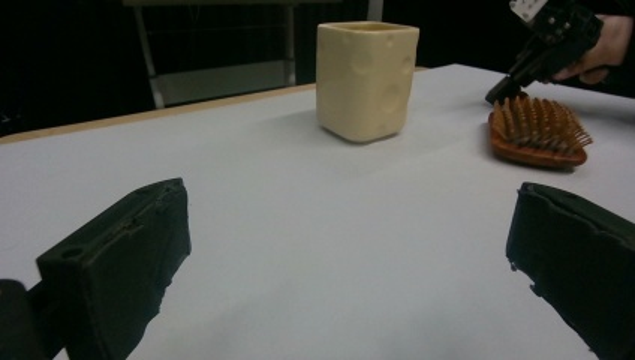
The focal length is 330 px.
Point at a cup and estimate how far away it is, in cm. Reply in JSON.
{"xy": [367, 48], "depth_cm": 29.3}
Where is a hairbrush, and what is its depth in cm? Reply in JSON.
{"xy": [538, 137], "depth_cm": 30.1}
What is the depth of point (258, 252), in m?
0.207
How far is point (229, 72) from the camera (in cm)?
176.0
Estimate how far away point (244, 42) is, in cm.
177.5
